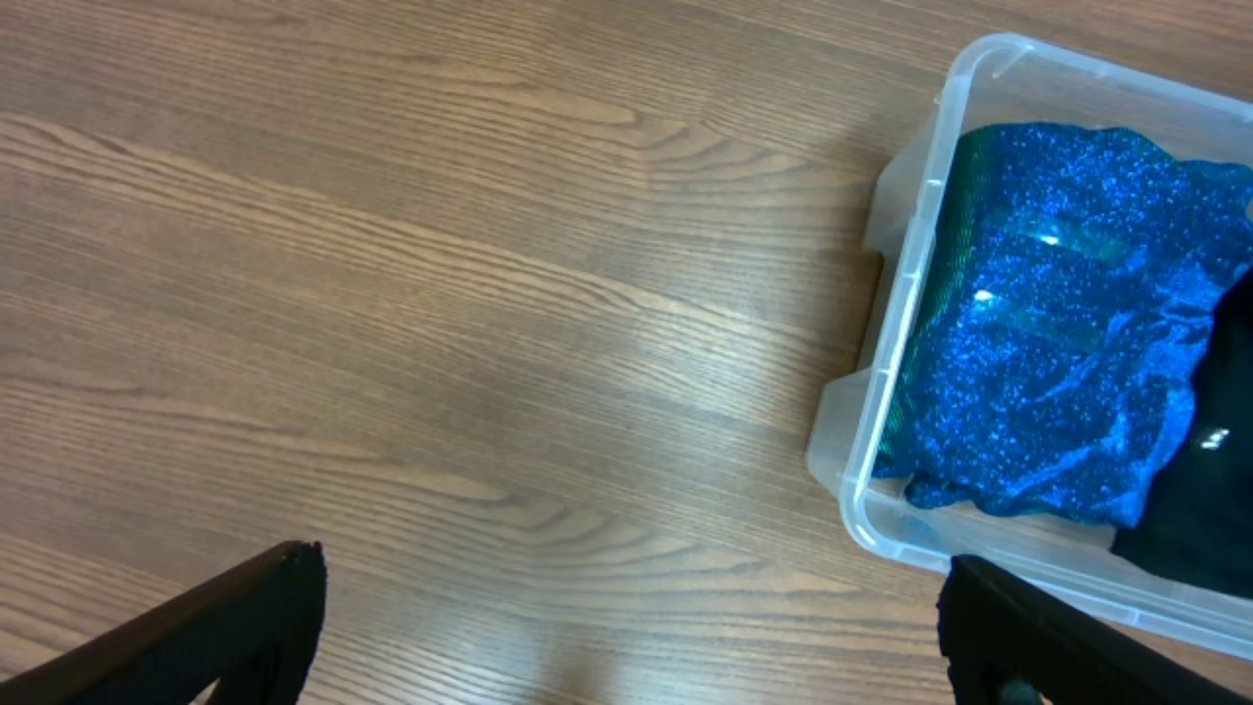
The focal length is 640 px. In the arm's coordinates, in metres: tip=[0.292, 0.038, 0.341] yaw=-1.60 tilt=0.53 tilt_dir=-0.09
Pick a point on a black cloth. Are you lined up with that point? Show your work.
Black cloth: at (1189, 541)
Going straight down, the gripper lands at: (609, 436)
Gap right in the image ≈ 0.319 m
Gap up in the image ≈ -0.049 m
Image right, in the arm's axes = (cos(yaw), sin(yaw)) = (cos(-1.60), sin(-1.60)) = (-0.029, -1.000)
Image up, in the arm's axes = (-sin(yaw), cos(yaw)) = (1.000, -0.029)
Move = gap right · image right + gap up · image up = 0.319 · (-0.029, -1.000) + (-0.049) · (1.000, -0.029) = (-0.058, -0.318) m
New position = tip + move = (0.292, 0.038) + (-0.058, -0.318) = (0.234, -0.280) m
Length of the move = √((-0.058)² + (-0.318)²) = 0.323 m
Lined up (within 0.02 m)? 0.323 ≥ 0.02, so no
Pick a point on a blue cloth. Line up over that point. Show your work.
Blue cloth: at (1093, 232)
Going straight down, the gripper lands at: (609, 436)
Gap right in the image ≈ 0.247 m
Gap up in the image ≈ 0.114 m
Image right, in the arm's axes = (cos(yaw), sin(yaw)) = (cos(-1.60), sin(-1.60)) = (-0.029, -1.000)
Image up, in the arm's axes = (-sin(yaw), cos(yaw)) = (1.000, -0.029)
Move = gap right · image right + gap up · image up = 0.247 · (-0.029, -1.000) + 0.114 · (1.000, -0.029) = (0.107, -0.250) m
New position = tip + move = (0.292, 0.038) + (0.107, -0.250) = (0.399, -0.212) m
Length of the move = √(0.107² + (-0.250)²) = 0.272 m
Lined up before moving (within 0.02 m)? 0.272 ≥ 0.02, so no
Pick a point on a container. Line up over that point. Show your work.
Container: at (1020, 81)
Going straight down, the gripper lands at: (609, 436)
Gap right in the image ≈ 0.218 m
Gap up in the image ≈ 0.198 m
Image right, in the arm's axes = (cos(yaw), sin(yaw)) = (cos(-1.60), sin(-1.60)) = (-0.029, -1.000)
Image up, in the arm's axes = (-sin(yaw), cos(yaw)) = (1.000, -0.029)
Move = gap right · image right + gap up · image up = 0.218 · (-0.029, -1.000) + 0.198 · (1.000, -0.029) = (0.192, -0.224) m
New position = tip + move = (0.292, 0.038) + (0.192, -0.224) = (0.484, -0.186) m
Length of the move = √(0.192² + (-0.224)²) = 0.295 m
Lined up before moving (within 0.02 m)? 0.295 ≥ 0.02, so no
